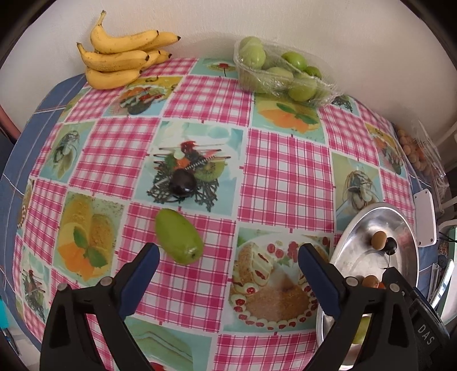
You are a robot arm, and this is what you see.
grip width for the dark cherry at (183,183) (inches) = 1
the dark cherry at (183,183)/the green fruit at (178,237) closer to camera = green fruit
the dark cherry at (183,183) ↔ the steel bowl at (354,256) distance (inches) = 9
